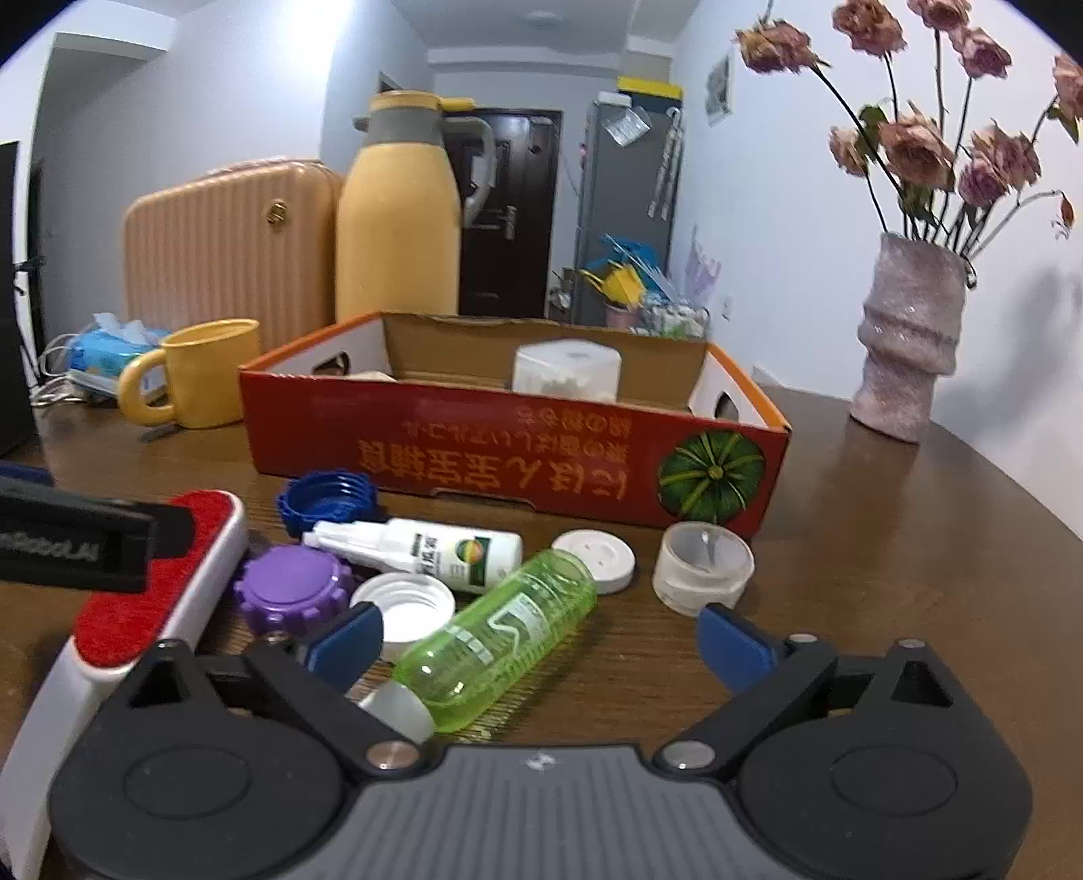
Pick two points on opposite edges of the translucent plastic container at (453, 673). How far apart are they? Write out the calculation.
Actual size ≈ 3.1 cm
Opposite edges: (456, 615), (515, 682)
Apparent size = √((515 - 456)² + (682 - 615)²) = 89 px
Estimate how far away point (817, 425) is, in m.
0.50
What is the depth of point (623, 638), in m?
0.21
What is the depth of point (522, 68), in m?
3.37
